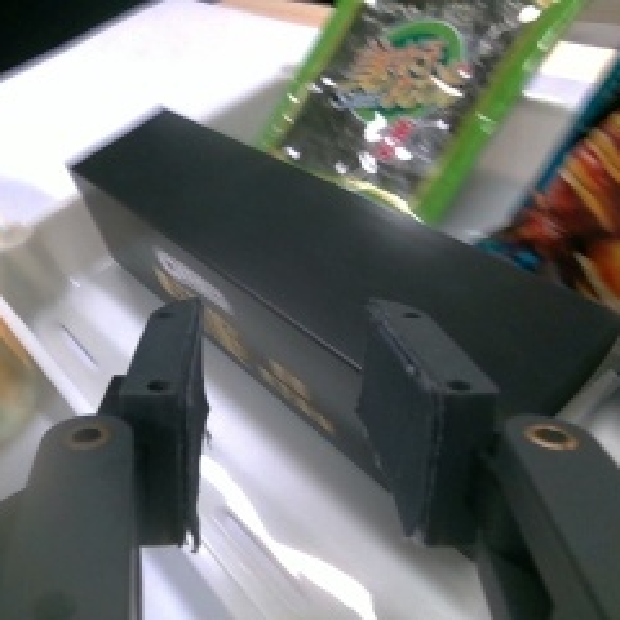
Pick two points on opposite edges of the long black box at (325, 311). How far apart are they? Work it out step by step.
True size ≈ 6.5 cm
Endpoints: (284, 400), (375, 205)
Size in pixels = √((375 - 284)² + (400 - 205)²) = 215 px
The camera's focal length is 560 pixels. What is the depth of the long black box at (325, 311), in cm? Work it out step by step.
Depth = focal length · true size / size in pixels = 560 · 6.5 / 215 = 16.9 cm
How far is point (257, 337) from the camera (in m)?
0.167
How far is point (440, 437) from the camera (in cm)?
7.2
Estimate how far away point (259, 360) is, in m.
0.178
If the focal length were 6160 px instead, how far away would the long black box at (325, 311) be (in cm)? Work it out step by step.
Depth = focal length · true size / size in pixels = 6160 · 6.5 / 215 = 186.2 cm
